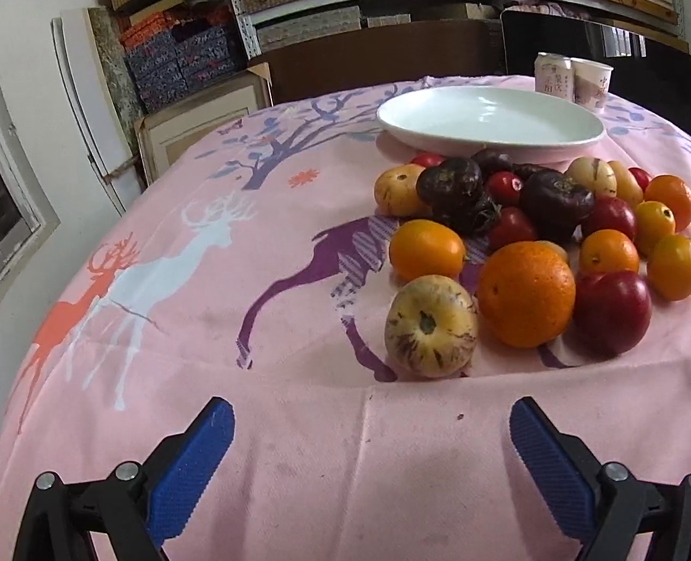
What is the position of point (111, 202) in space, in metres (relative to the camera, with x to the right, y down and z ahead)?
(-0.999, -0.350, 1.154)

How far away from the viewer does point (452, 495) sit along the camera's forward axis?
0.099m

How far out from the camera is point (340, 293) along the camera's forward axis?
0.192 m

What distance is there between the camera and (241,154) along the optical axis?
0.445 m

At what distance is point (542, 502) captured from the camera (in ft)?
0.279

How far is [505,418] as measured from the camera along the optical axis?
0.376 feet

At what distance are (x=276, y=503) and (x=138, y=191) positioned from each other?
159.7 centimetres

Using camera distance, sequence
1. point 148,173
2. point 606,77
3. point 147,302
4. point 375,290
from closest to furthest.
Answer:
point 375,290
point 147,302
point 606,77
point 148,173

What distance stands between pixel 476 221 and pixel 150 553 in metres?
0.210

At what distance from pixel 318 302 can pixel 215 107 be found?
1.274 m

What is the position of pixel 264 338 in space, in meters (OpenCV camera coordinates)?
(-0.045, 0.031, 0.179)

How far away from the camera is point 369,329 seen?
0.551ft

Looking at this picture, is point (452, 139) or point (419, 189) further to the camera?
point (452, 139)

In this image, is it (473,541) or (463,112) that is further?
(463,112)

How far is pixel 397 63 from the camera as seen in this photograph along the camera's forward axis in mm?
1030

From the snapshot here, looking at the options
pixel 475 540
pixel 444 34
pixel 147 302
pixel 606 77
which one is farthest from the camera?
pixel 444 34

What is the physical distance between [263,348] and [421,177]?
0.446 ft

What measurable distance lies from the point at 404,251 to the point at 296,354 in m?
0.076

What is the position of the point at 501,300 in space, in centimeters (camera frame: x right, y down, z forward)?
(6.3, 0.8, 12.6)

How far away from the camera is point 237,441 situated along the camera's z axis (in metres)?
0.135

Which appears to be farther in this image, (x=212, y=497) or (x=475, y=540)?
(x=212, y=497)

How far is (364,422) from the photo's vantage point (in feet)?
0.425

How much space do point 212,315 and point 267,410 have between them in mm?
85
